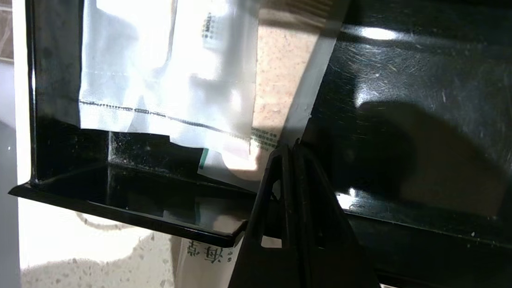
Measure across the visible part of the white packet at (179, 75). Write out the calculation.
Physical size ≈ 7.4 cm
Endpoints: (82, 70), (255, 79)
Size in pixels = √((255 − 82)² + (79 − 70)²) = 173 px
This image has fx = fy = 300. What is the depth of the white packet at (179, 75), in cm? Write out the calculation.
Distance from the camera = focal length × physical size / size in pixels = 300 × 7.4 / 173 = 12.8 cm
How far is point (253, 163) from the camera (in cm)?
13.9
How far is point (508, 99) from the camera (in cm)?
11.9
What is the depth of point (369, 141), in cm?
13.1
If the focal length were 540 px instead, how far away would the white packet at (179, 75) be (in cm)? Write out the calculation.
Distance from the camera = focal length × physical size / size in pixels = 540 × 7.4 / 173 = 23.1 cm
